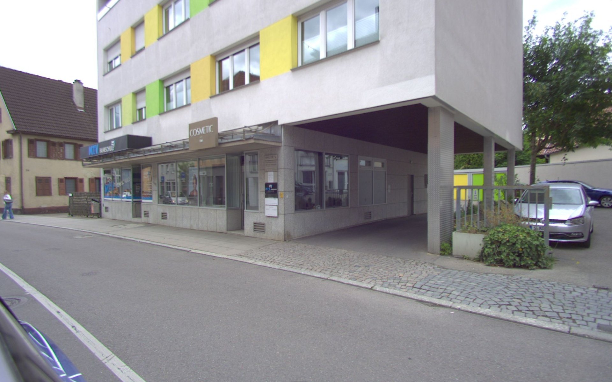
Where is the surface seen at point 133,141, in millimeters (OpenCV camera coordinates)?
(-6903, -1954, 13059)

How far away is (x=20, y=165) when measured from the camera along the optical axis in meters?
22.7

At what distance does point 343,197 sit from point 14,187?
82.1ft

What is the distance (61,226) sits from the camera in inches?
562

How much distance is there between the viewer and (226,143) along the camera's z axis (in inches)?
341

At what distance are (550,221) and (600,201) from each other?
9.18ft

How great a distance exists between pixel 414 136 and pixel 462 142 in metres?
3.15

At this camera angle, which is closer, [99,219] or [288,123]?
[288,123]

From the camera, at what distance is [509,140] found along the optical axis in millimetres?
12407

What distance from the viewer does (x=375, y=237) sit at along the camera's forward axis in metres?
8.62

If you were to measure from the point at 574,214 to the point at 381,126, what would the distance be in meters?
5.02

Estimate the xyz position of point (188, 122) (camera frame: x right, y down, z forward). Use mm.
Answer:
(-4146, -2426, 11659)

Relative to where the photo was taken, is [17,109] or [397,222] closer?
[397,222]

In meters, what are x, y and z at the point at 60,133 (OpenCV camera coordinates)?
(-18.65, -4.26, 24.64)

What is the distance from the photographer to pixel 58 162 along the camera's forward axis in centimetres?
2475

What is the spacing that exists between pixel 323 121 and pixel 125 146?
9.09m

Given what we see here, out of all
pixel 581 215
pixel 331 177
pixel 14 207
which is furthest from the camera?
pixel 14 207

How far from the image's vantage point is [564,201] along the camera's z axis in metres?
7.83

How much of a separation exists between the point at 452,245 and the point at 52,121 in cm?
2972

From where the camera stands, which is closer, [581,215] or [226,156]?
[581,215]

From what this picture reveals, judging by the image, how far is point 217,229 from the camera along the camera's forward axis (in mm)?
10767

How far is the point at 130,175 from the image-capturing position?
19130mm

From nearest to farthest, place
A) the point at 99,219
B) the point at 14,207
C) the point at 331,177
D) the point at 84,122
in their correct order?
the point at 331,177 < the point at 99,219 < the point at 14,207 < the point at 84,122
